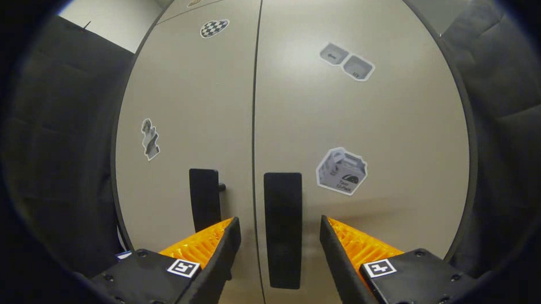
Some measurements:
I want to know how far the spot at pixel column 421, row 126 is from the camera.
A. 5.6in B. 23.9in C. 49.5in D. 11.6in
A.
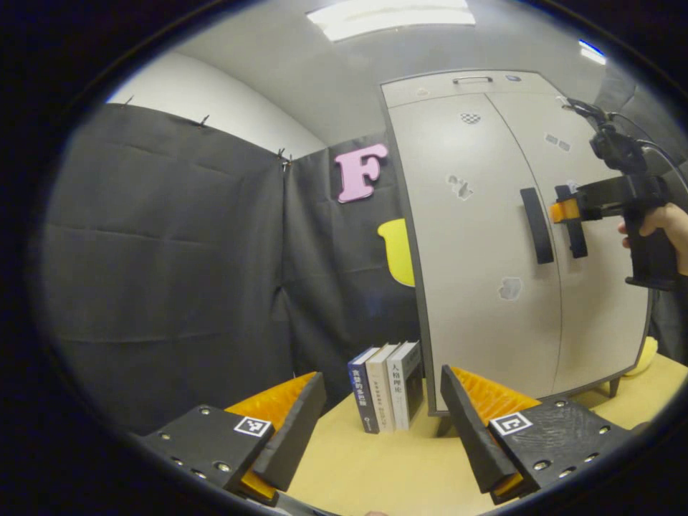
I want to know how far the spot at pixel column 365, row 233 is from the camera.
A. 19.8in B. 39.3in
B.
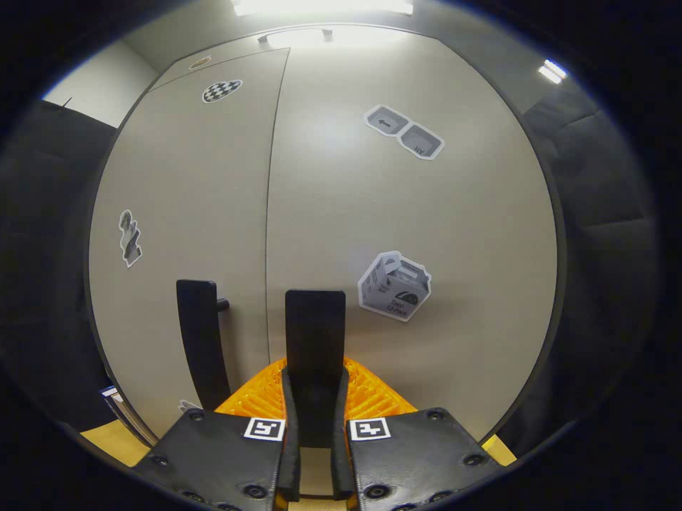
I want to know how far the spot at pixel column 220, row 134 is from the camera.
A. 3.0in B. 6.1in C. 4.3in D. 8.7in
B.
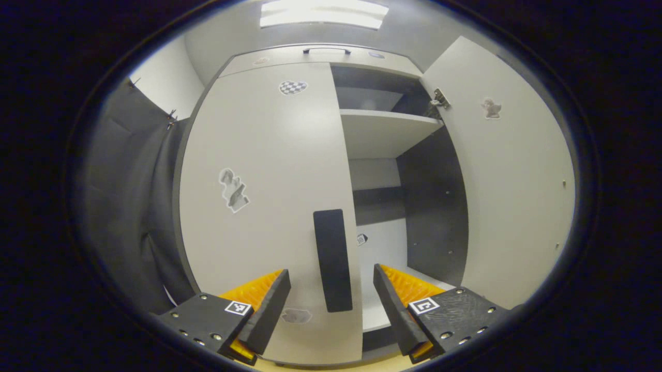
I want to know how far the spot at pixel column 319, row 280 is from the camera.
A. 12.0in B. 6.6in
B.
